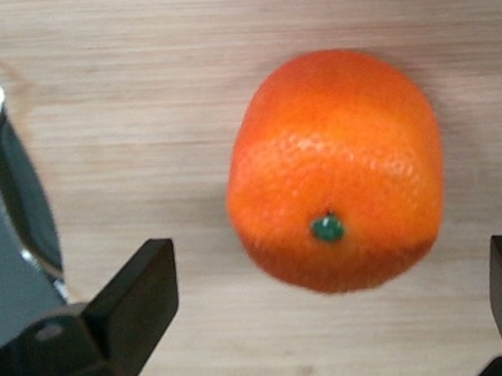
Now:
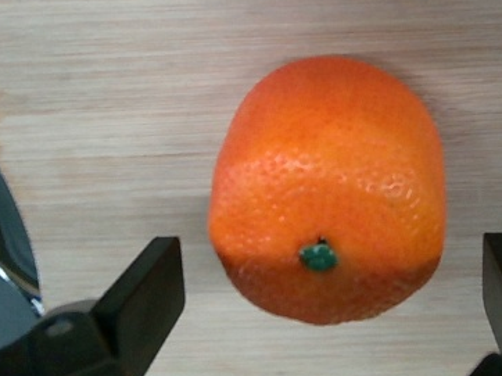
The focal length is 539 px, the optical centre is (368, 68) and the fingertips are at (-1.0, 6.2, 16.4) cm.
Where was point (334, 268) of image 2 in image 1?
[341, 239]
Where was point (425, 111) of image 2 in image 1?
[424, 100]
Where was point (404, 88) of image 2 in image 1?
[405, 78]
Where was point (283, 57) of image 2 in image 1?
[294, 51]
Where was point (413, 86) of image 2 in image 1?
[414, 78]
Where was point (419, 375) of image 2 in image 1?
[420, 355]
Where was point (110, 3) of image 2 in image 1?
[135, 1]
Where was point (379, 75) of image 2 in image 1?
[382, 66]
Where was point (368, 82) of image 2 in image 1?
[372, 72]
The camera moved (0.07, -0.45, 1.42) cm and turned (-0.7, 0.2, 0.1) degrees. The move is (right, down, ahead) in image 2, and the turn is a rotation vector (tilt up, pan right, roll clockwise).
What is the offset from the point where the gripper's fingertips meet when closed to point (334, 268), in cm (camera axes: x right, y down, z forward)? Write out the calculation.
In image 1: (341, 239)
Lens distortion: small
Corrected for the turn = (341, 239) rotated by (0.7, -0.2, -0.1) degrees = (340, 232)
Shift in y = 232 - 268 = -36 px
Pixels from centre = 232 - 68 = 164 px
Depth = (focal length · move down - pixels from centre · move ahead) / shift = (539 · (-0.45) - 164 · 1.42) / (-36) = (-242.55 - 232.88) / (-36) = -475.43 / (-36) = 13.2 cm
Right of the camera = (x - centre x) · depth / focal length = (334 - 368) · 13.2 / 539 = -0.8 cm
Down from the camera = (y - centre y) · depth / focal length = (268 - 68) · 13.2 / 539 = 4.9 cm
Offset = (right, down, depth) - fingertips = (-0.8, 4.9, 13.2) - (-1.0, 6.2, 16.4) = (0.2, -1.3, -3.2) cm
Between the fingers? maybe
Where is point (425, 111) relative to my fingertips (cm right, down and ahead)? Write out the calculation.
In image 1: (424, 100)
Lens distortion: small
Corrected for the turn = (424, 100) rotated by (0.7, -0.2, -0.1) degrees = (422, 93)
Shift in y = 93 - 111 = -18 px
Pixels from centre = 93 - 68 = 25 px
Depth = (focal length · move down - pixels from centre · move ahead) / shift = (539 · (-0.45) - 25 · 1.42) / (-18) = (-242.55 - 35.5) / (-18) = -278.05 / (-18) = 15.4 cm
Right of the camera = (x - centre x) · depth / focal length = (425 - 368) · 15.4 / 539 = 1.6 cm
Down from the camera = (y - centre y) · depth / focal length = (111 - 68) · 15.4 / 539 = 1.2 cm
Offset = (right, down, depth) - fingertips = (1.6, 1.2, 15.4) - (-1.0, 6.2, 16.4) = (2.6, -5.0, -1.0) cm
Between the fingers? no
